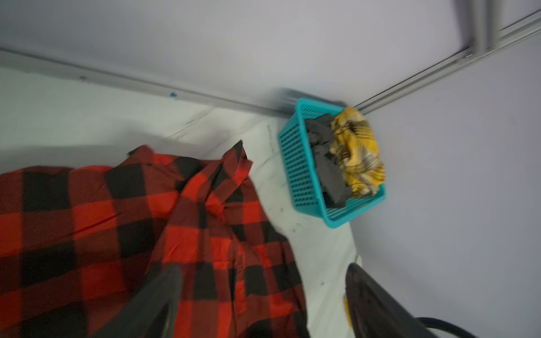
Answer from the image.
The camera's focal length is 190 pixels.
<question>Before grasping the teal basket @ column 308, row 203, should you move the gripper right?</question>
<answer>yes</answer>
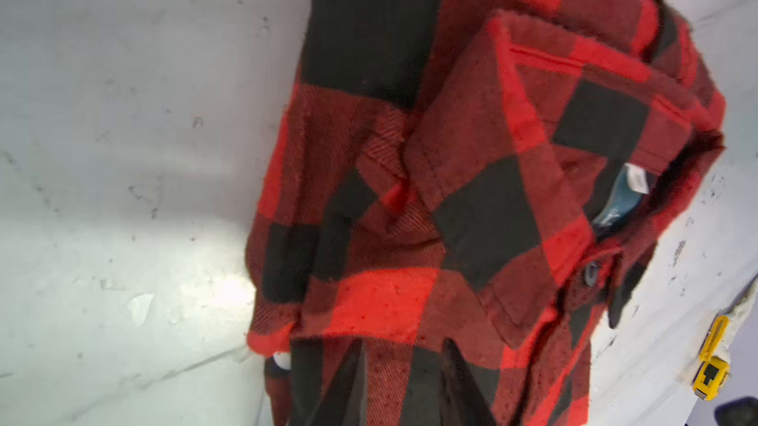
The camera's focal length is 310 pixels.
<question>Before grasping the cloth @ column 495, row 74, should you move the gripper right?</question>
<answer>yes</answer>
